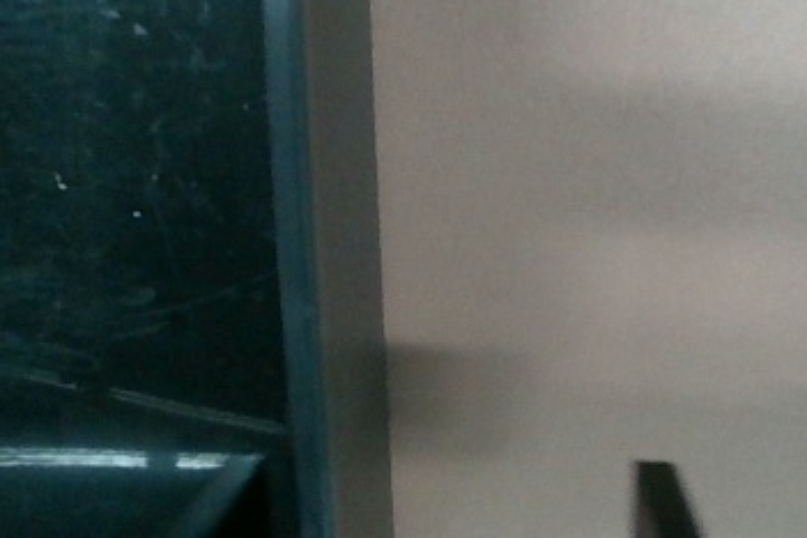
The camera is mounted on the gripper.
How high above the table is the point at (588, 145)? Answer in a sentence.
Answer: It's 0 mm up.
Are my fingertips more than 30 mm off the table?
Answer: yes
